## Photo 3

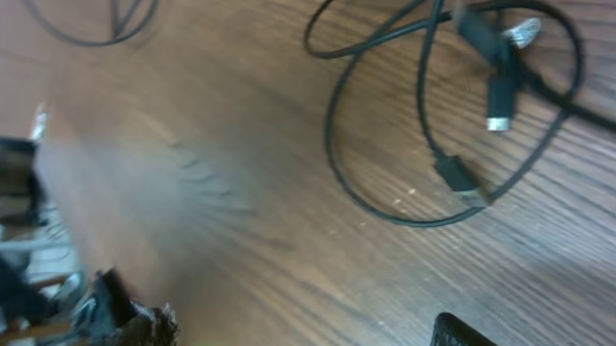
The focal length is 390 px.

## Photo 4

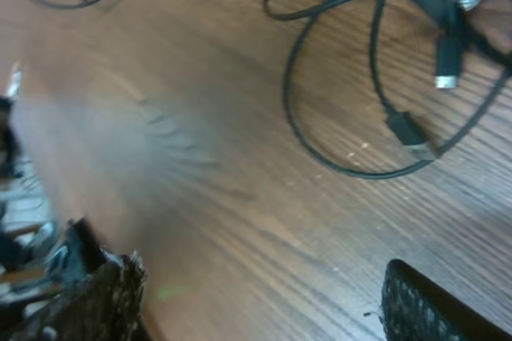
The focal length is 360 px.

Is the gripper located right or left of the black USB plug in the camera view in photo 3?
Left
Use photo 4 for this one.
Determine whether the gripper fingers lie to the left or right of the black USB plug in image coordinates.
Left
